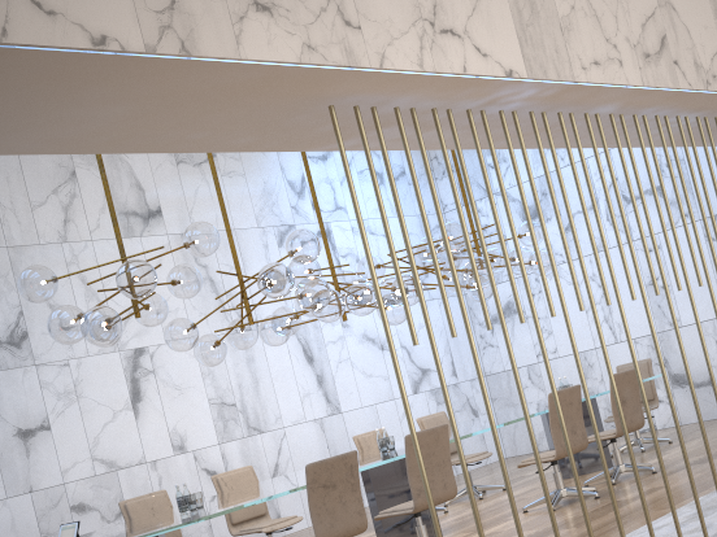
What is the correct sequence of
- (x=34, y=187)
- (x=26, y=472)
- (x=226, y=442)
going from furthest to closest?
(x=226, y=442) > (x=34, y=187) > (x=26, y=472)

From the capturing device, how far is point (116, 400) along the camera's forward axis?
12.6 m

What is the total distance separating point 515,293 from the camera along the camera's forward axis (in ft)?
16.6

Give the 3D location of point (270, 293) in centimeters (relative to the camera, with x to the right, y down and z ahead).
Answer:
(-67, 20, 890)

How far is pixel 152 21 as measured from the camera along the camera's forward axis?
12.1 feet

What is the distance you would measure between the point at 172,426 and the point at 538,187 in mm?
6177

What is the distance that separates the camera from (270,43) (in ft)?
13.2

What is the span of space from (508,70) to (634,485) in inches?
235

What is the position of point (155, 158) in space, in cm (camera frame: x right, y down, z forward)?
(-235, -127, 1377)

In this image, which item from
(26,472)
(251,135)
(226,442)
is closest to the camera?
(251,135)

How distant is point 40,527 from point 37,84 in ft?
28.7

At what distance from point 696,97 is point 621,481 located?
5.03m

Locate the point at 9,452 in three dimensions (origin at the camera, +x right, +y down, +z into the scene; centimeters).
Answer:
(-343, 182, 1158)

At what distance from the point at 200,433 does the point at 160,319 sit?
4081 millimetres

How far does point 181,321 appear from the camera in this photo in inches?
376

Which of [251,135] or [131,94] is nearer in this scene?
[131,94]

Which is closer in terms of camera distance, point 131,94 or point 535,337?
point 131,94

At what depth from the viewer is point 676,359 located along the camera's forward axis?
48.0 ft

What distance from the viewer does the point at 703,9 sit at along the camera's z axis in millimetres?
6476

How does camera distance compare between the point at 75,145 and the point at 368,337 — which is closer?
the point at 75,145

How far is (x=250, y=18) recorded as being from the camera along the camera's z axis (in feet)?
13.1

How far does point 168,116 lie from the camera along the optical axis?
437cm

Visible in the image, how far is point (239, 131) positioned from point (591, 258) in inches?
441
